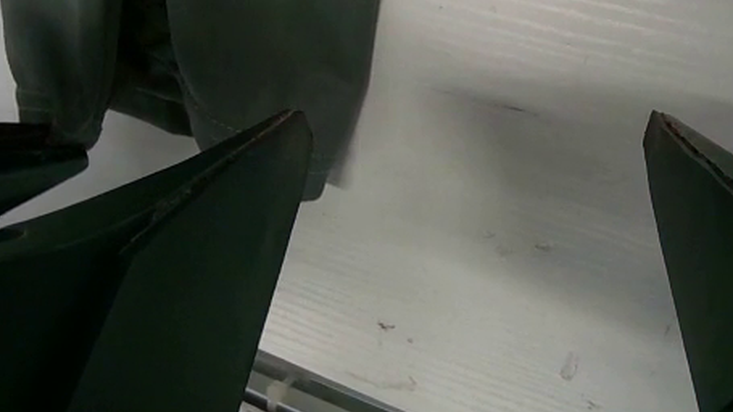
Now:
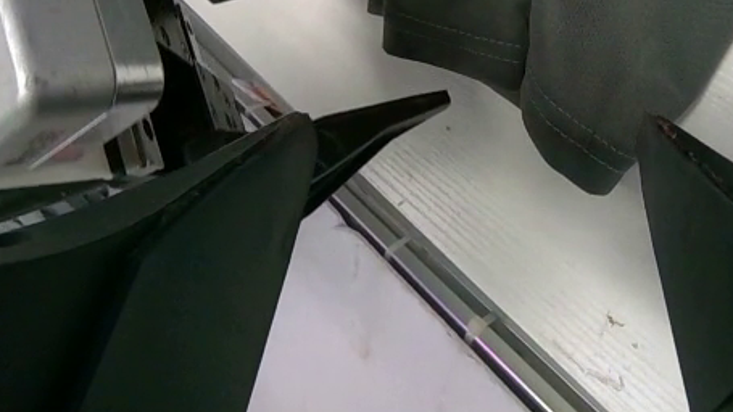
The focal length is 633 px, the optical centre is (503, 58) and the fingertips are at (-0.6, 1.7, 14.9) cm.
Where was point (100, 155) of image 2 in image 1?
out of view
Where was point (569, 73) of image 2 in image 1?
[236, 94]
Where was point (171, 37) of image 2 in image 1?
out of view
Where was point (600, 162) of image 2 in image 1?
[297, 173]
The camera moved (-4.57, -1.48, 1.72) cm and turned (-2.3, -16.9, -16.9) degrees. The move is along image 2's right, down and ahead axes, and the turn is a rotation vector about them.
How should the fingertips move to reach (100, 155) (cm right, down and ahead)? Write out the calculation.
Same point in image 1: out of view, so can't triangulate
Estimated depth: about 15.4 cm
Right of the camera = (x - centre x) * depth / focal length = (100 - 503) * 15.4 / 633 = -9.8 cm
Down from the camera = (y - centre y) * depth / focal length = (155 - 58) * 15.4 / 633 = 2.4 cm
From the fingertips = (right, down, depth) - fingertips = (-9.8, 2.4, 15.4) - (-0.6, 1.7, 14.9) = (-9.2, 0.7, 0.5) cm
Would the fingertips close on that exact spot? no
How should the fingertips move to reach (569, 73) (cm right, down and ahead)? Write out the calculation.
Same point in image 1: (236, 94)
Lens distortion: small
Without the rotation = (236, 94) rotated by (2.3, 16.9, 16.9) degrees = (439, 20)
Parallax in x = 439 - 569 = -130 px
Pixels from centre = 439 - 503 = -64 px
Depth = (focal length * move right - pixels from centre * move ahead) / parallax = (633 * (-4.57) - (-64) * 1.72) / (-130) = (-2892.81 - (-110.08)) / (-130) = -2782.73 / (-130) = 21.4 cm
Right of the camera = (x - centre x) * depth / focal length = (569 - 503) * 21.4 / 633 = 2.2 cm
Down from the camera = (y - centre y) * depth / focal length = (73 - 58) * 21.4 / 633 = 0.5 cm
From the fingertips = (right, down, depth) - fingertips = (2.2, 0.5, 21.4) - (-0.6, 1.7, 14.9) = (2.8, -1.2, 6.5) cm
Would the fingertips close on that exact spot? no
